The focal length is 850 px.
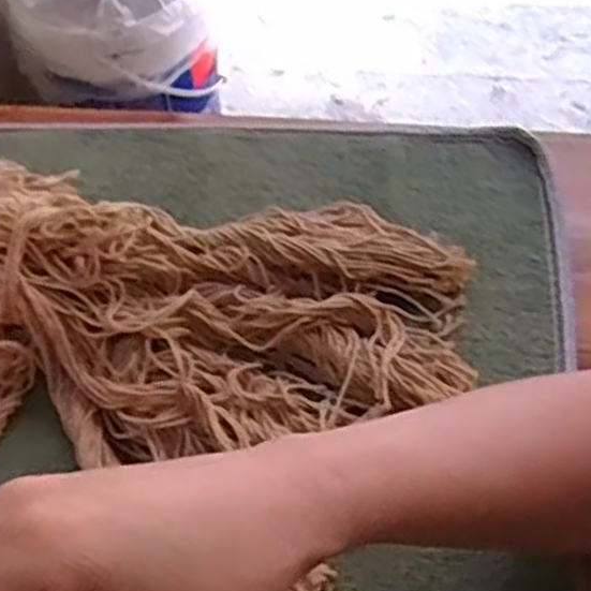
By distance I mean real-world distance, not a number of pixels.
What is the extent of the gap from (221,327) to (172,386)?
0.044 m

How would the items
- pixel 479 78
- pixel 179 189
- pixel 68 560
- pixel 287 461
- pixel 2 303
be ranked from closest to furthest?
pixel 68 560, pixel 287 461, pixel 2 303, pixel 179 189, pixel 479 78

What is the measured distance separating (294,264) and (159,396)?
10.1 centimetres

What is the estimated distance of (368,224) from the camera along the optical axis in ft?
1.568

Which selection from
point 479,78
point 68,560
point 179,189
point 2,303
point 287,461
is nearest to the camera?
point 68,560

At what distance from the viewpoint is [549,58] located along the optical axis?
1.552 meters

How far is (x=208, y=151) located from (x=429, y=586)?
0.304 metres

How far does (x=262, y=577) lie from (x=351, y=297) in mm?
235

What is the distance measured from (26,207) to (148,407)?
0.427ft

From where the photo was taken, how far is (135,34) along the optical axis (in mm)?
1182

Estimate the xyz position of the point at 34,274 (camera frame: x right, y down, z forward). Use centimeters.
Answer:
(-13.8, -1.1, 45.5)

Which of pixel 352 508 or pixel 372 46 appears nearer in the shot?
pixel 352 508

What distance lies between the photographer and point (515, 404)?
12.90 inches

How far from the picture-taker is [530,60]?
61.56 inches

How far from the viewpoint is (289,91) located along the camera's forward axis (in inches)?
63.52

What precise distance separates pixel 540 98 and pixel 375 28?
334 millimetres

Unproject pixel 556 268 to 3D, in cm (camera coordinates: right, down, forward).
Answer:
(14.8, -1.5, 47.9)

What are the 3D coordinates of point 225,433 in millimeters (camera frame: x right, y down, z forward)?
(-35, 70, 429)

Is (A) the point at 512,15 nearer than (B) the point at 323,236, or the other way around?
(B) the point at 323,236

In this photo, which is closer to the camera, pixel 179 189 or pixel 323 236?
pixel 323 236

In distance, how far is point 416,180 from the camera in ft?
1.727

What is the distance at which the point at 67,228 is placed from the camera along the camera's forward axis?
0.455m

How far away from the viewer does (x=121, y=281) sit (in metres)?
0.461
